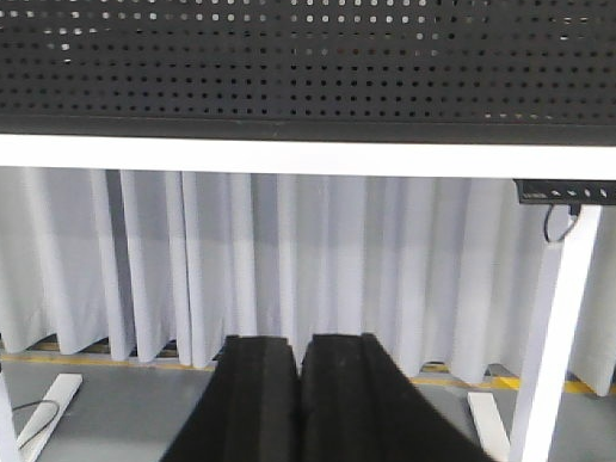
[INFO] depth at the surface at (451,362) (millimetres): 1604
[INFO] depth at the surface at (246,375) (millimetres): 98
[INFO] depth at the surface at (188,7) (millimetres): 595
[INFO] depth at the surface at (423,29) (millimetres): 597
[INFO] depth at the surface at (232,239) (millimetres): 1470
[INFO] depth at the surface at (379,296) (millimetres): 1559
